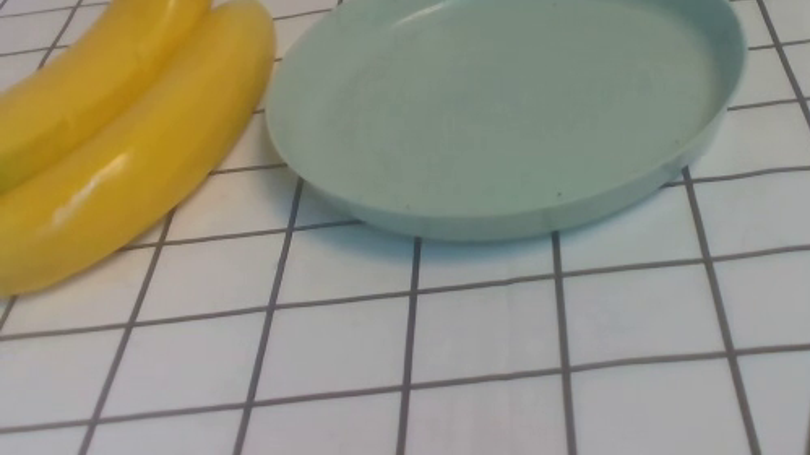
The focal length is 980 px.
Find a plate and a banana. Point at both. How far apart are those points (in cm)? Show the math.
Plate: pixel (513, 93), depth ~ 40.0 cm
Banana: pixel (85, 86), depth ~ 38.2 cm
Offset in the image plane ~ 16.5 cm
Depth offset = 40.0 - 38.2 = 1.8 cm
Straight-line distance = sqrt(offset in the image plane**2 + depth offset**2) = sqrt(16.5**2 + 1.8**2) = 16.6 cm
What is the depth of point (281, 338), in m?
0.32
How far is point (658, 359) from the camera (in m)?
0.29
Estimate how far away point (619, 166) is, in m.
0.36
